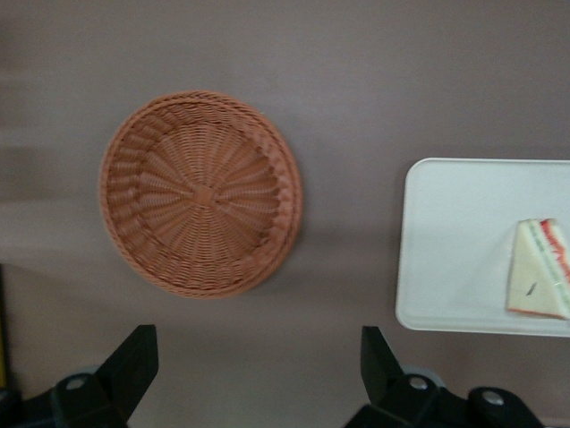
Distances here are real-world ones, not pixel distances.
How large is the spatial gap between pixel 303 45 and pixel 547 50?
1.084 feet

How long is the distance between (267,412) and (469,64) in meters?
0.631

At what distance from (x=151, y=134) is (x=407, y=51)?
382mm

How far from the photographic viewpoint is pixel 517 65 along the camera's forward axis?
0.475 meters

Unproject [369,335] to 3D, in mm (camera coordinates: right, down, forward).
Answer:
(33, 47, 135)

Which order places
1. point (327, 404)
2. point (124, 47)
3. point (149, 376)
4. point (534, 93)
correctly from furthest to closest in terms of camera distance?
1. point (327, 404)
2. point (124, 47)
3. point (534, 93)
4. point (149, 376)

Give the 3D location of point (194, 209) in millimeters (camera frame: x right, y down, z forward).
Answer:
(-138, -6, 531)

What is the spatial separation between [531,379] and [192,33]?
74.4 centimetres

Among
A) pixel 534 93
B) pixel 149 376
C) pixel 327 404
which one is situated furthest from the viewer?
pixel 327 404

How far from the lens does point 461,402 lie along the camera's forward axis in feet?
0.330

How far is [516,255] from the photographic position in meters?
0.513

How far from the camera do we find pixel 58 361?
61.2 cm

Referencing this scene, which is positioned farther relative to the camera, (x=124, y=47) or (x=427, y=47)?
(x=124, y=47)

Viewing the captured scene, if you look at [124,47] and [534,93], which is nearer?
[534,93]

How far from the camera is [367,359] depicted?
0.135m

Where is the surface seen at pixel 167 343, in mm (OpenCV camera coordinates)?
(-200, 221, 589)

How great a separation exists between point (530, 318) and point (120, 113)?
705mm

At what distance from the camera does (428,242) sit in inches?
20.55

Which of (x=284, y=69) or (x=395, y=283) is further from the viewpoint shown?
(x=395, y=283)

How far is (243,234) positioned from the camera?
0.531 metres

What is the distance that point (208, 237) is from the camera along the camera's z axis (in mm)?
536

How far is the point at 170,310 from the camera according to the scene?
578mm

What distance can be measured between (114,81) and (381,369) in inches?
22.19
